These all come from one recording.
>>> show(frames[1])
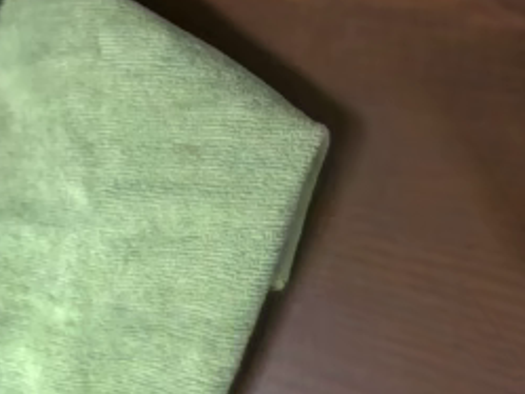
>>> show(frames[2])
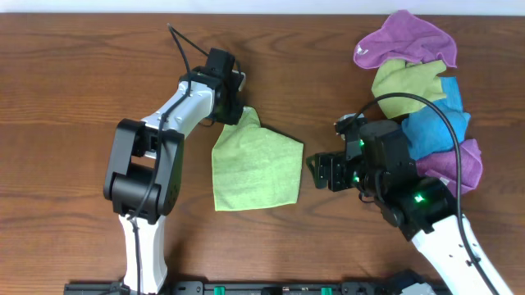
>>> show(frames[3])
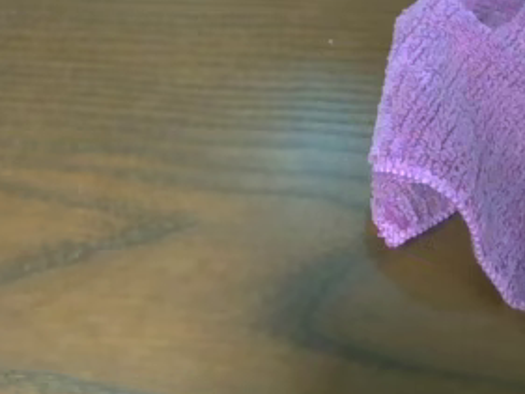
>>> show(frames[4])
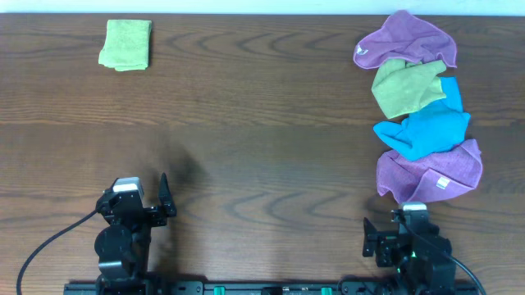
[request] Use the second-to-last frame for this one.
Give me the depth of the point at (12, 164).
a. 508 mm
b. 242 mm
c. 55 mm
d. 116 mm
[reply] b.
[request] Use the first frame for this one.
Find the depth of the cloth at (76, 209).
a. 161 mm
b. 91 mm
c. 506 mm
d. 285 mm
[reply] d.
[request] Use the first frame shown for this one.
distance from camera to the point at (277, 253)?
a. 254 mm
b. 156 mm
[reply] a.
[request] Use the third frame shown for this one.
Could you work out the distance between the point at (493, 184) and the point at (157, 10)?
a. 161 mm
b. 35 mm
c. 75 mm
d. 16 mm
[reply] a.
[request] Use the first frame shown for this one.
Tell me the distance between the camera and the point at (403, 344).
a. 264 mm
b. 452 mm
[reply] a.
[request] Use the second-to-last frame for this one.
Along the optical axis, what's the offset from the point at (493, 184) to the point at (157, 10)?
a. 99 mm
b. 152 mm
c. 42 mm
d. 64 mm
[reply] d.
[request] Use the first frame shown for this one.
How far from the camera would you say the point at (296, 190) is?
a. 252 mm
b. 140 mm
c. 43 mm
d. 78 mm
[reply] a.
